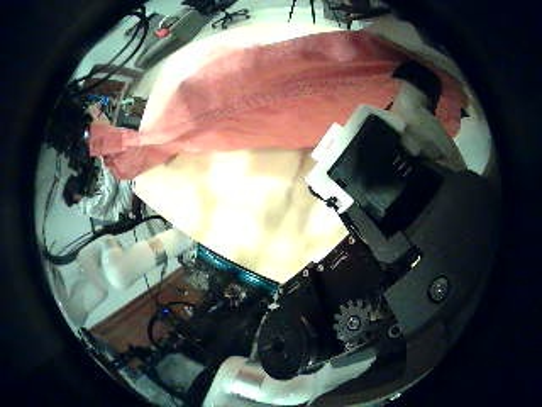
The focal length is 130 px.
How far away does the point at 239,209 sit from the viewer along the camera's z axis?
11.48 inches

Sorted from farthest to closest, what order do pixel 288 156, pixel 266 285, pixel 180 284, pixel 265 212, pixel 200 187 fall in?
pixel 180 284 → pixel 266 285 → pixel 200 187 → pixel 265 212 → pixel 288 156

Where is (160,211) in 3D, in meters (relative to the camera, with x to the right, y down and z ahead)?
(-0.411, 0.042, 0.399)

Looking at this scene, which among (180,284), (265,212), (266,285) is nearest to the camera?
(265,212)

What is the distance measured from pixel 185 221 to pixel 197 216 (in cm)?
6.5

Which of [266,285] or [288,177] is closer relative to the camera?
[288,177]

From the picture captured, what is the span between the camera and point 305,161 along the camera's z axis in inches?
9.15

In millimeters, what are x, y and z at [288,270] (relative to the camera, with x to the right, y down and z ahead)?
(53, 169, 280)

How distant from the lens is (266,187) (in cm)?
26.4

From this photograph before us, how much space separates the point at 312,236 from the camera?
0.25m

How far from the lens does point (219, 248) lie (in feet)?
1.09

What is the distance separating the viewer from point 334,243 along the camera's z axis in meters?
0.24

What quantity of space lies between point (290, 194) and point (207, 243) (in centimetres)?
27.7

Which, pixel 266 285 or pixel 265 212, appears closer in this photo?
pixel 265 212

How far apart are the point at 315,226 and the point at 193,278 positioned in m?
0.71

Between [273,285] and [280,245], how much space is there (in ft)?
0.60

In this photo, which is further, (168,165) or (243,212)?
(168,165)

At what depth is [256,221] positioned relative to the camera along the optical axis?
28.4cm

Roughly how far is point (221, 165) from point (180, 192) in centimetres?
17.7

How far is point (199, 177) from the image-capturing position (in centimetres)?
31.3

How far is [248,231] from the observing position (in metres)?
0.29

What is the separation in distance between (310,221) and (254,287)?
31.1 cm

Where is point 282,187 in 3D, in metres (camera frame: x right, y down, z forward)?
(0.031, -0.026, 0.254)
